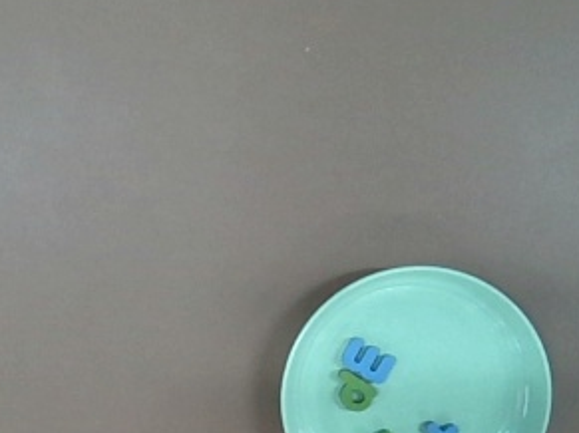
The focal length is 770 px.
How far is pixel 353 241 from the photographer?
1.985 feet

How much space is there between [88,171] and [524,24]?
34.0 cm

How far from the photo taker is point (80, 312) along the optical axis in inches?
22.92

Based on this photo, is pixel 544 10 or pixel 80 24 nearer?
pixel 80 24

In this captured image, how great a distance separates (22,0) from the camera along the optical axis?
0.575 m

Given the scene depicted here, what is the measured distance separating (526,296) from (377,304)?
0.115 m

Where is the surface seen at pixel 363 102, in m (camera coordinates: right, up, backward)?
(0.052, 0.084, -0.605)

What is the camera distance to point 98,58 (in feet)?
1.909

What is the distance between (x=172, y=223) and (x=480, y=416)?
0.918 ft

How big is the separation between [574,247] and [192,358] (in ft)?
0.990

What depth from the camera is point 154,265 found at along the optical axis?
23.16 inches

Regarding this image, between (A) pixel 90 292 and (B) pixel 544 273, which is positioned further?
(B) pixel 544 273

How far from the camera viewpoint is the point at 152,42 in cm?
58.6

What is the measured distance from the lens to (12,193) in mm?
575

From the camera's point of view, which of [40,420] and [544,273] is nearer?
[40,420]

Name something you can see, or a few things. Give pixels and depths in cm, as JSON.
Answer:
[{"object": "green plate", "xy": [508, 336], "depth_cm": 60.3}]

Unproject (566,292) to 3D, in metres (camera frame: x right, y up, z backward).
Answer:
(0.207, -0.060, -0.623)

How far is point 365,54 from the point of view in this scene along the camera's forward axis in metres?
0.604
